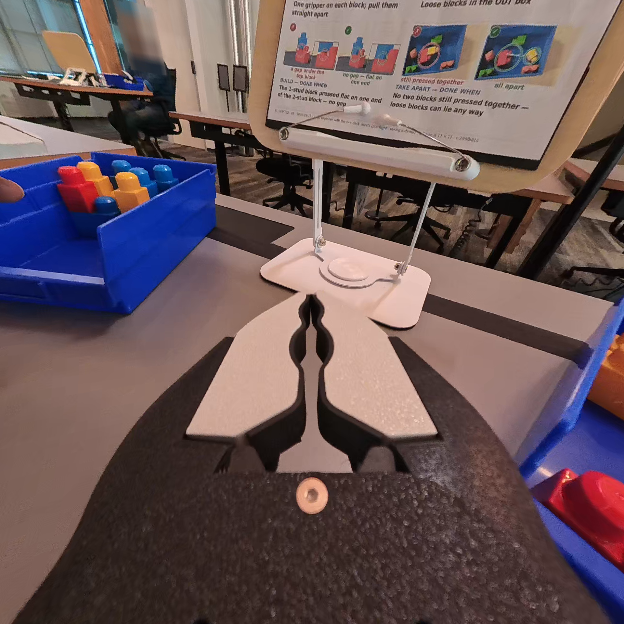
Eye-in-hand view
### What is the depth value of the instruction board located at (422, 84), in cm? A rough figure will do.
Roughly 24 centimetres from the viewpoint.

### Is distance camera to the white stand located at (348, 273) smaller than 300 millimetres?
Nope

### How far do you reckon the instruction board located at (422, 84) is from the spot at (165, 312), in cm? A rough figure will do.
The distance is about 35 centimetres.

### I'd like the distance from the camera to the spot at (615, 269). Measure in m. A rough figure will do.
I'd estimate 1.80 metres.

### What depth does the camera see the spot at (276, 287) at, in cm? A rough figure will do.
Around 36 centimetres.

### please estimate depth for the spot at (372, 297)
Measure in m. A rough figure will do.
Looks like 0.35 metres.

